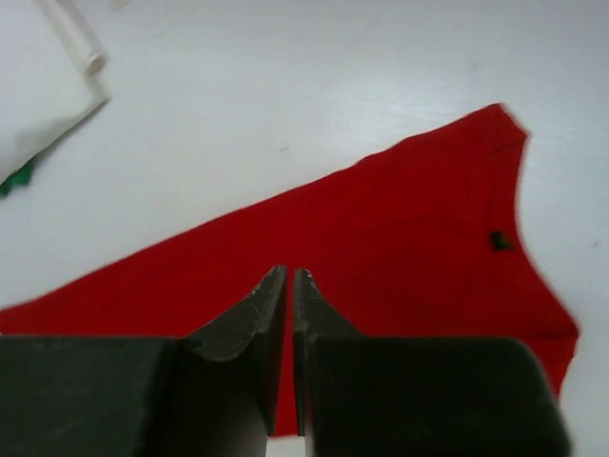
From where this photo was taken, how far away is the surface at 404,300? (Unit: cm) 32.6 cm
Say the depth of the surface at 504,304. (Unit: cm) 30.0 cm
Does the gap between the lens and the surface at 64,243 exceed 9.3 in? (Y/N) Y
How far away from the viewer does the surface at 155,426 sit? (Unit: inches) 1.5 in
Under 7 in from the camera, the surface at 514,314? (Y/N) N
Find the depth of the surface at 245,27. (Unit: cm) 35.6 cm
